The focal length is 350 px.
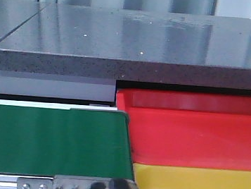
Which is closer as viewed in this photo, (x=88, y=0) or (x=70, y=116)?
(x=70, y=116)

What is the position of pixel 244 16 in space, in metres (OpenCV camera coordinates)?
(0.420, -0.273, 1.274)

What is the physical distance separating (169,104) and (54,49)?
0.23 m

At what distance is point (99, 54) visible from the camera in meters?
0.62

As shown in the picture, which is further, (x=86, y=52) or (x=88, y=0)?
(x=88, y=0)

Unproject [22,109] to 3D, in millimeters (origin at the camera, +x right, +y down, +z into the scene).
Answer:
(-134, 19, 443)

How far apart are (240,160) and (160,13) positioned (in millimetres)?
780

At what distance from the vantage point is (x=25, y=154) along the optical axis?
1.134ft

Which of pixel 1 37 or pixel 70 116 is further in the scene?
pixel 1 37

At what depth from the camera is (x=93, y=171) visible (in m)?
0.33

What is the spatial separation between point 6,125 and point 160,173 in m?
0.19

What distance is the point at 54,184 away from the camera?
31.6 cm

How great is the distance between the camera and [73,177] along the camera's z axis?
31.8 centimetres

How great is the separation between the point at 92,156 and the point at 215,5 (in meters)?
1.07

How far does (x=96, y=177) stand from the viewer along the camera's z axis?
1.051ft

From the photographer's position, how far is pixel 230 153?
0.52 meters

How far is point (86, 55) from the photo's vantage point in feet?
2.01

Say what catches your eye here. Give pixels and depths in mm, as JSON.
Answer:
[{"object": "bright red tray", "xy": [213, 132], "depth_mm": 582}]
